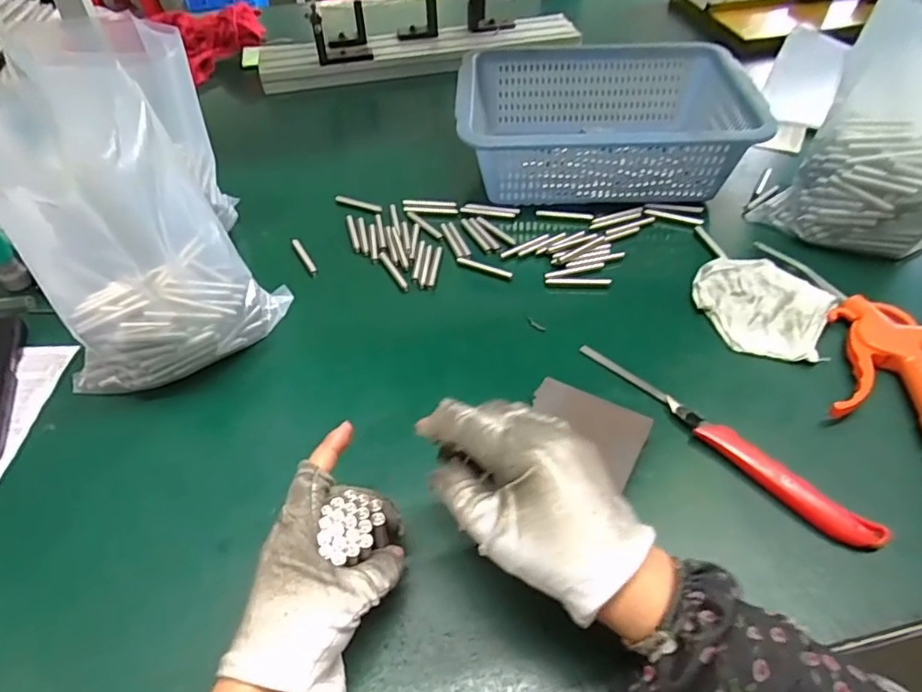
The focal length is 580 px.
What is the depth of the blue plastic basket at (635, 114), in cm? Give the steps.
Opposite edges: (455, 127), (774, 116)
Real size: about 35.5 cm
Size in pixels = sqrt((774 - 455)^2 + (127 - 116)^2) = 319 px
Depth = focal length * real size / size in pixels = 580 * 35.5 / 319 = 64.5 cm
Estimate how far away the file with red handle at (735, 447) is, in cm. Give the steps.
Opposite edges: (578, 349), (885, 545)
Real size: about 25.8 cm
Size in pixels = sqrt((885 - 578)^2 + (545 - 349)^2) = 364 px
Depth = focal length * real size / size in pixels = 580 * 25.8 / 364 = 41.1 cm
